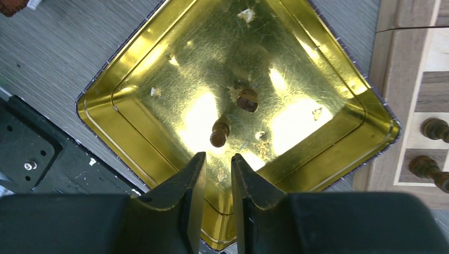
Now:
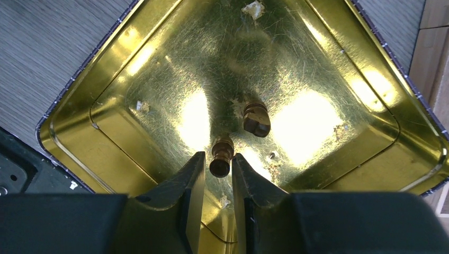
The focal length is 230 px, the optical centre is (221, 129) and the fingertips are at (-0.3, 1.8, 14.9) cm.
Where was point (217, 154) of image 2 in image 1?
[216, 130]
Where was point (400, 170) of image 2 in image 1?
[364, 143]
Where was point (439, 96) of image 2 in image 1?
[389, 83]
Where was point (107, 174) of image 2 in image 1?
[125, 145]
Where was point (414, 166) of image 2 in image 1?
[374, 139]
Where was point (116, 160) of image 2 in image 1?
[132, 136]
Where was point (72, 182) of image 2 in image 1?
[91, 159]
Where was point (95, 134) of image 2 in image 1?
[115, 114]
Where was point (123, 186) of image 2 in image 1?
[137, 155]
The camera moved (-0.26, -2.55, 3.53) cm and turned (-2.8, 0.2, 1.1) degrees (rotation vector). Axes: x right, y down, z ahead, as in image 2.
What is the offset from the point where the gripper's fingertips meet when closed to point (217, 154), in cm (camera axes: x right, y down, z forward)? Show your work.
In image 1: (216, 130)
Lens distortion: small
With the camera's turn undone = (216, 130) rotated by (2.8, -0.2, -1.1) degrees = (215, 119)
Disparity in y = 119 - 154 = -35 px
Pixels from centre = 119 - 129 = -10 px
Depth = (focal length * move down - pixels from centre * move ahead) / disparity = (230 * (-2.55) - (-10) * 3.53) / (-35) = (-586.5 - (-35.3)) / (-35) = -551.2 / (-35) = 15.7 cm
Right of the camera = (x - centre x) * depth / focal length = (217 - 221) * 15.7 / 230 = -0.3 cm
Down from the camera = (y - centre y) * depth / focal length = (154 - 129) * 15.7 / 230 = 1.7 cm
From the fingertips = (right, down, depth) - fingertips = (-0.3, 1.7, 15.7) - (-0.3, 1.8, 14.9) = (0.0, -0.1, 0.8) cm
Between the fingers? maybe
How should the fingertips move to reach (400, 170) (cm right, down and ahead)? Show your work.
In image 1: (364, 143)
Lens distortion: small
With the camera's turn undone = (364, 143) rotated by (2.8, -0.2, -1.1) degrees = (363, 129)
Disparity in y = 129 - 170 = -41 px
Pixels from centre = 129 - 129 = 0 px
Depth = (focal length * move down - pixels from centre * move ahead) / disparity = (230 * (-2.55) - 0 * 3.53) / (-41) = (-586.5 - 0) / (-41) = -586.5 / (-41) = 14.3 cm
Right of the camera ≈ 11.3 cm
Down from the camera ≈ 2.6 cm
From the fingertips = (right, down, depth) - fingertips = (11.3, 2.6, 14.3) - (-0.3, 1.8, 14.9) = (11.6, 0.8, -0.6) cm
Between the fingers? no
